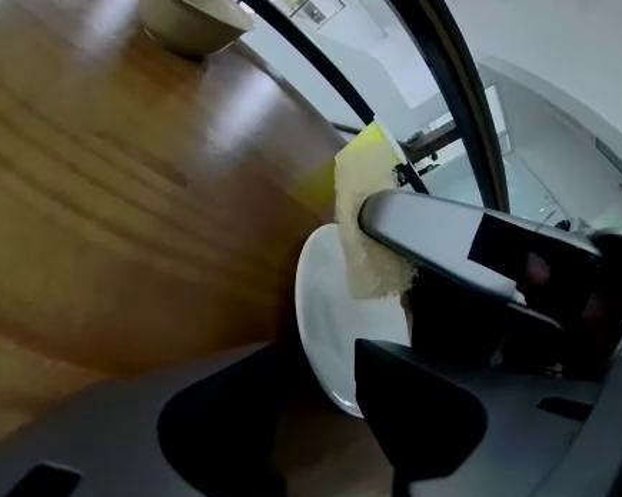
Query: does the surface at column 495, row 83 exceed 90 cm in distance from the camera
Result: yes
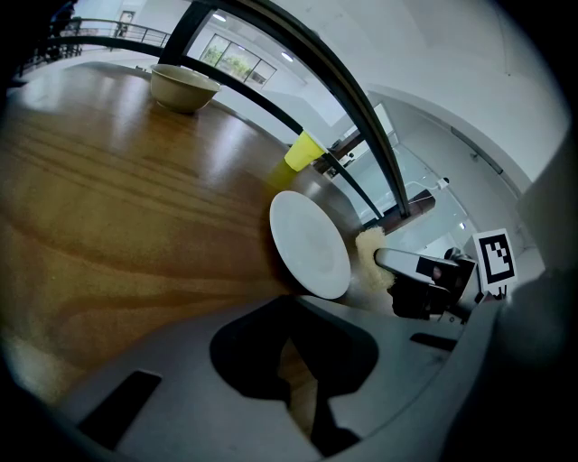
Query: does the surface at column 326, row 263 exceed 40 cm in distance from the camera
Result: no
